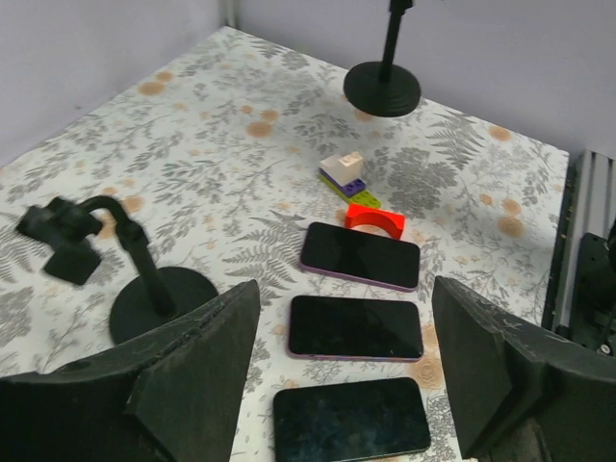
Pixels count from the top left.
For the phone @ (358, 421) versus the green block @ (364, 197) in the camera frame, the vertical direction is down.
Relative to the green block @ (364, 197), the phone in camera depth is closer.
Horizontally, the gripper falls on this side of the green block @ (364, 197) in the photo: left
